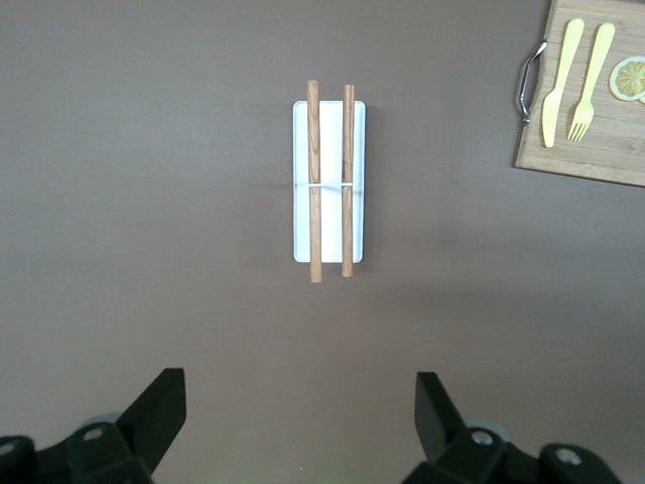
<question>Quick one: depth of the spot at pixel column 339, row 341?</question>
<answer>Roughly 25.1 in.</answer>
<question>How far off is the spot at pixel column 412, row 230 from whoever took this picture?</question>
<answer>Roughly 23.9 in.</answer>
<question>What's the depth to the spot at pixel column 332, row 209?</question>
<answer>Roughly 23.4 in.</answer>
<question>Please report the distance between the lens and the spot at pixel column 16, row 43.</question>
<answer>Roughly 22.5 in.</answer>
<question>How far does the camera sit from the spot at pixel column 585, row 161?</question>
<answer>Roughly 22.5 in.</answer>
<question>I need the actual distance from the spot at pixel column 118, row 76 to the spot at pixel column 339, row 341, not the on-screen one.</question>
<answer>Roughly 20.8 in.</answer>
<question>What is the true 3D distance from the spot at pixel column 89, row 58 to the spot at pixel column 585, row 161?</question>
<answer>Roughly 29.5 in.</answer>
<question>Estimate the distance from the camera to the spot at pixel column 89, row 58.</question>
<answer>Roughly 22.6 in.</answer>
